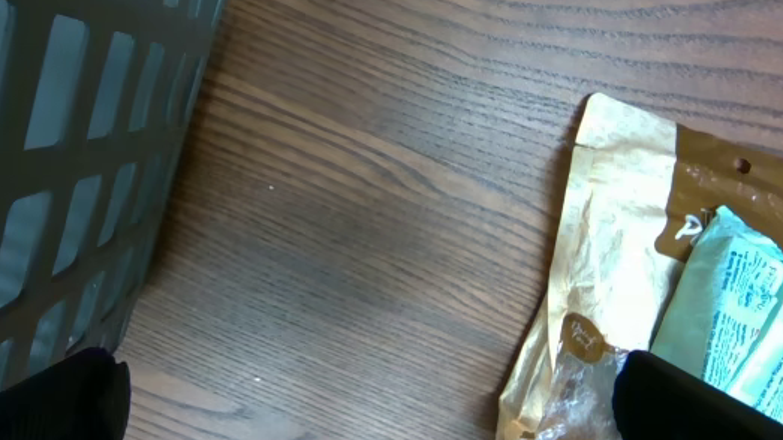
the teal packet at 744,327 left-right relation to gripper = right
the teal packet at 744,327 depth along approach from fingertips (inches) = 3.2
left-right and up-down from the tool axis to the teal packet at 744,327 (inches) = right: 6.2, down: 2.2
